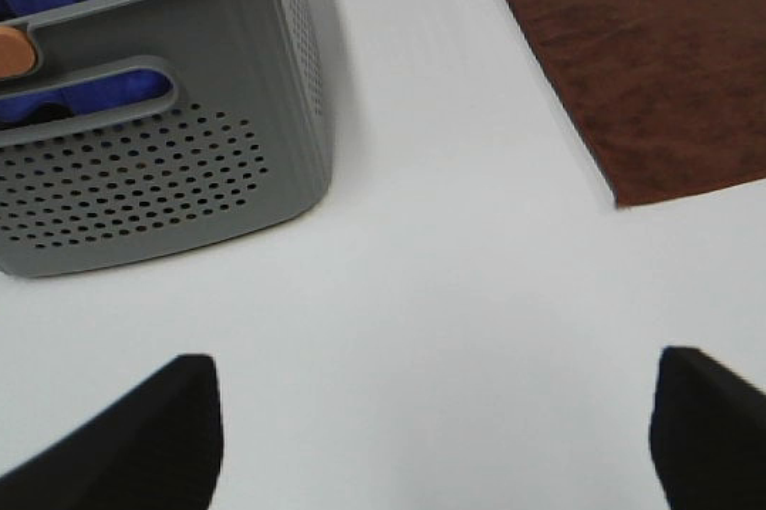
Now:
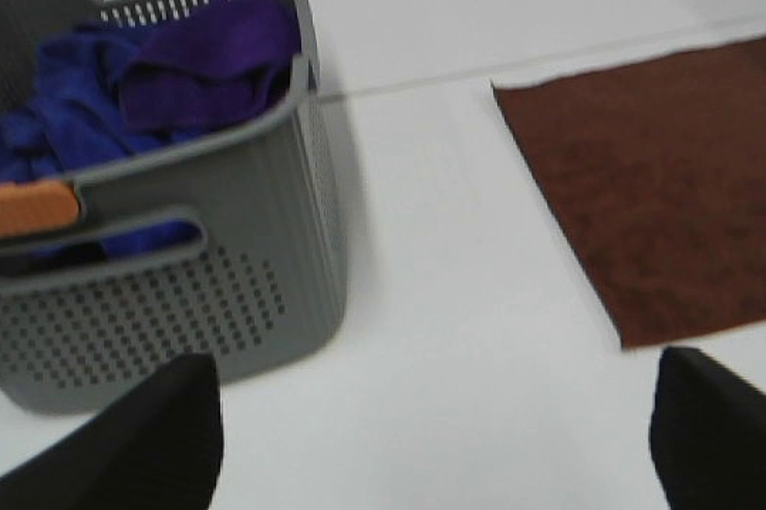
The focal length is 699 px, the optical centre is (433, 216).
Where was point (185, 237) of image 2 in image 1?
[155, 91]
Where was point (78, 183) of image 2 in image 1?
[31, 26]
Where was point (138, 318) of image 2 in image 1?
[113, 178]
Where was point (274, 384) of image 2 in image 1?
[262, 251]
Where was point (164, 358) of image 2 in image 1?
[143, 218]
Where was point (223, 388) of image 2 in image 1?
[209, 256]
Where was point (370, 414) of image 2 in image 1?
[359, 278]
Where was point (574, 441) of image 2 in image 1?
[566, 298]
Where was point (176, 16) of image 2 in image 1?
out of view
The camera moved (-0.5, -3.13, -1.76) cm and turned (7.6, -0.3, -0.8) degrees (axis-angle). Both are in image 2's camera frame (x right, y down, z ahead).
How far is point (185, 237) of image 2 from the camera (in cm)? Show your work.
In image 1: (155, 91)
Lens distortion: small
Corrected for the turn = (155, 91) rotated by (-7.6, 0.3, 0.8) degrees = (164, 181)
Disparity in y = 181 − 237 = -56 px
Pixels from centre = 181 − 216 = -35 px
Depth = (focal length × move down − pixels from centre × move ahead) ÷ disparity = (699 × (-3.13) − (-35) × (-1.76)) ÷ (-56) = (-2187.87 − 61.6) ÷ (-56) = -2249.47 ÷ (-56) = 40.2 cm
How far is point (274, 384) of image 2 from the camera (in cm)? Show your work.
In image 1: (262, 251)
Lens distortion: small
Corrected for the turn = (262, 251) rotated by (-7.6, 0.3, 0.8) degrees = (262, 343)
Disparity in y = 343 − 384 = -41 px
Pixels from centre = 343 − 216 = 127 px
Depth = (focal length × move down − pixels from centre × move ahead) ÷ disparity = (699 × (-3.13) − 127 × (-1.76)) ÷ (-41) = (-2187.87 − (-223.52)) ÷ (-41) = -1964.35 ÷ (-41) = 47.9 cm
